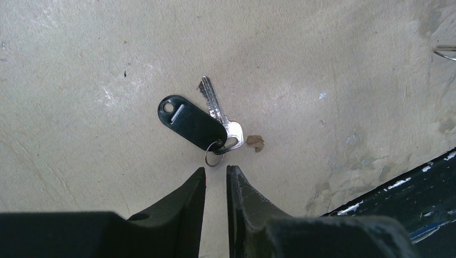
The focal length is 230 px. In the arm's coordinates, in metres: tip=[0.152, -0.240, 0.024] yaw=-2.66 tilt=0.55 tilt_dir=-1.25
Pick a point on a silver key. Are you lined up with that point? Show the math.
Silver key: at (233, 127)
Going straight down, the gripper lands at: (217, 159)
Error right in the image ≈ 0.011 m
Error up in the image ≈ 0.023 m
Image right, in the arm's axes = (cos(yaw), sin(yaw)) = (cos(-2.66), sin(-2.66)) = (-0.886, -0.463)
Image up, in the arm's axes = (-sin(yaw), cos(yaw)) = (0.463, -0.886)
Move = error right * image right + error up * image up = 0.011 * (-0.886, -0.463) + 0.023 * (0.463, -0.886) = (0.001, -0.025) m
New position = tip + move = (0.152, -0.240) + (0.001, -0.025) = (0.153, -0.265) m
Length of the move = sqrt(0.001^2 + (-0.025)^2) = 0.025 m
Lined up (within 0.02 m)? 0.025 >= 0.02, so no
